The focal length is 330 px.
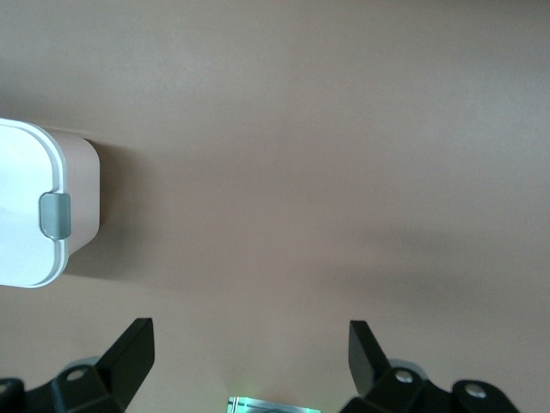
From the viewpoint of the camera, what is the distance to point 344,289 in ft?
2.036

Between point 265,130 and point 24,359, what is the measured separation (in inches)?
26.98

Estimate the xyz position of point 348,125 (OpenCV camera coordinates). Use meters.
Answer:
(0.120, -0.139, 0.558)

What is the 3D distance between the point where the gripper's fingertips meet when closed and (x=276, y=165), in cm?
43.5

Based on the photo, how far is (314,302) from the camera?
2.065 feet

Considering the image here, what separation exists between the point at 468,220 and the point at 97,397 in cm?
62.2

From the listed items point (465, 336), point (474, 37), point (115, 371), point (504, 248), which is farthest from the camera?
point (465, 336)

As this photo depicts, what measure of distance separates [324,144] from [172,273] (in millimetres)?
368

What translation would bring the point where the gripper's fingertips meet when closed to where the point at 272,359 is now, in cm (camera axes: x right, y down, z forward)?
(0.2, 24.2, 49.7)

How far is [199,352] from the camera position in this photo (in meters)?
0.665

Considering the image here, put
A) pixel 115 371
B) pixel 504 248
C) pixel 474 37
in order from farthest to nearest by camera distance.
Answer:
pixel 504 248
pixel 474 37
pixel 115 371

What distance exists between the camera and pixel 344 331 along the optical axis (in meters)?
0.639

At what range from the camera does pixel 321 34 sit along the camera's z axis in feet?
1.738

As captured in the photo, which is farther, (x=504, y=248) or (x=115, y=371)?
(x=504, y=248)

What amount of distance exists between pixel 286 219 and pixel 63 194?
345mm

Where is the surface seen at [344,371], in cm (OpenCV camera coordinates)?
(13.3, 32.5, 65.8)

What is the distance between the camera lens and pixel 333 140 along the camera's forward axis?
0.564m

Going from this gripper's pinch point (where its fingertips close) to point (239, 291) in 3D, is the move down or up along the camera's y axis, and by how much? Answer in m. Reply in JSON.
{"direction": "down", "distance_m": 0.099}

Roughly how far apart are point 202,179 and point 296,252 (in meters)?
0.215

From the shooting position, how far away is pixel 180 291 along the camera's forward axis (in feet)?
2.093

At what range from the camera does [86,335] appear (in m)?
0.669

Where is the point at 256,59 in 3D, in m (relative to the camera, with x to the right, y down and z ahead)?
(-0.034, -0.242, 0.543)

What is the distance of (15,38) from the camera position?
552 mm

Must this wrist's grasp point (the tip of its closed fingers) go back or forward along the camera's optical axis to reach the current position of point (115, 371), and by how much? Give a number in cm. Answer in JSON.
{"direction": "back", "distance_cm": 4.8}

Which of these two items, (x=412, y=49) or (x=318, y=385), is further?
(x=318, y=385)

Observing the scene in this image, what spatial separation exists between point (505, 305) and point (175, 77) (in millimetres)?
718

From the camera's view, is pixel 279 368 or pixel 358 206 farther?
pixel 279 368
